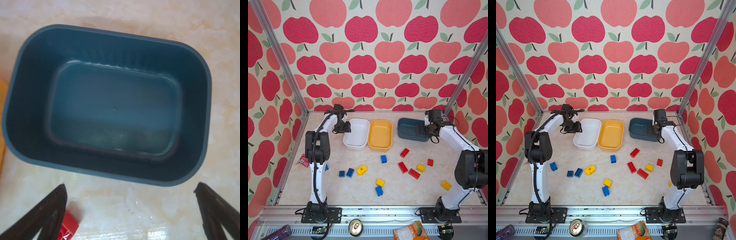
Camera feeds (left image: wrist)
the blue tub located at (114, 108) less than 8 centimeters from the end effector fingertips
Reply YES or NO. NO
